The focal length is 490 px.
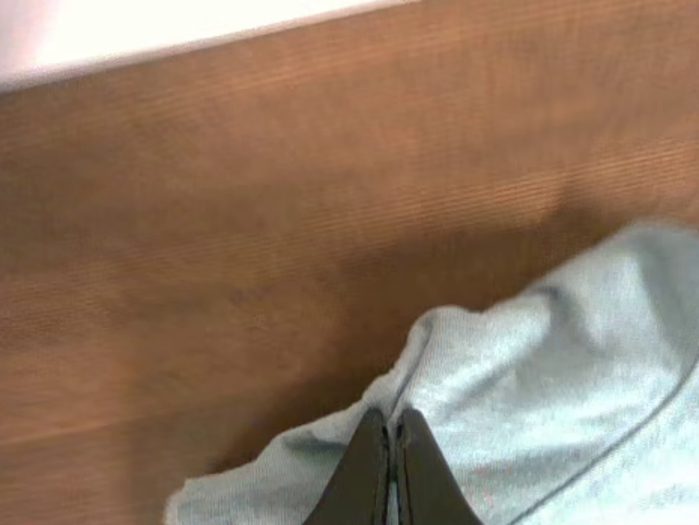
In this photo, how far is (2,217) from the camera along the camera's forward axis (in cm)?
21.9

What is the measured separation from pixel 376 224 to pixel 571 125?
90mm

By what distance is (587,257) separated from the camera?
172mm

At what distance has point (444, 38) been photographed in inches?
7.96

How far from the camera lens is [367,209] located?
0.651ft

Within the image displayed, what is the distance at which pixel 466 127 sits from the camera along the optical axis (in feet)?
0.646

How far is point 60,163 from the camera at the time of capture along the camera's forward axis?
0.716ft

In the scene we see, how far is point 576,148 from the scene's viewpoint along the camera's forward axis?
190 millimetres

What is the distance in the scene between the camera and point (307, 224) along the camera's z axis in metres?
0.201

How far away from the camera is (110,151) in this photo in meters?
0.216

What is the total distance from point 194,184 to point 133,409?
0.094m

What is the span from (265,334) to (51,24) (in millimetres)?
140

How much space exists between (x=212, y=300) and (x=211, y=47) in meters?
0.108

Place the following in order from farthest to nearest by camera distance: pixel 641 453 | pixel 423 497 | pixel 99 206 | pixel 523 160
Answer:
1. pixel 99 206
2. pixel 523 160
3. pixel 641 453
4. pixel 423 497

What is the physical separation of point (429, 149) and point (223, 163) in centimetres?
8.5

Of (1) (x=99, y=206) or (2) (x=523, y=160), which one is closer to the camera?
(2) (x=523, y=160)

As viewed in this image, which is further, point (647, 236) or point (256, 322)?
point (256, 322)

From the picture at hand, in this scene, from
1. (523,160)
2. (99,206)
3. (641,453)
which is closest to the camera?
(641,453)

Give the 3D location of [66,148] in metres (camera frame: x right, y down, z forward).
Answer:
(-0.119, -0.048, 0.219)

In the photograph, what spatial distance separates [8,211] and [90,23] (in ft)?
0.283

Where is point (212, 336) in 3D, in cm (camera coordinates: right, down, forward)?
(-5.4, 2.9, 20.1)

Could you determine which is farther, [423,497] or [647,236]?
[647,236]

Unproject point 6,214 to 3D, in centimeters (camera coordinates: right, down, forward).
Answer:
(-14.3, -2.0, 21.9)
